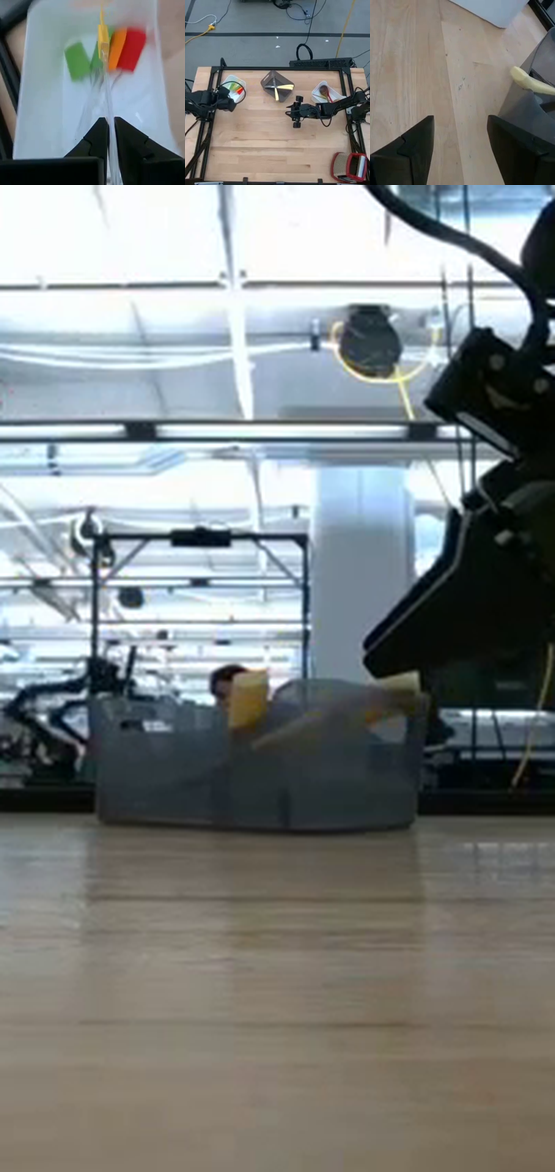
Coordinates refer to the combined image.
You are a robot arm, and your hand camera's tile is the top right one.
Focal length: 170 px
Question: Distance the end effector must still advance to draw level with the pale-handled utensil located at (546, 92)?
Answer: 9 centimeters

Question: State the lateral offset of the pale-handled utensil located at (546, 92) with respect to the gripper tips.
Answer: Right: 11 centimeters

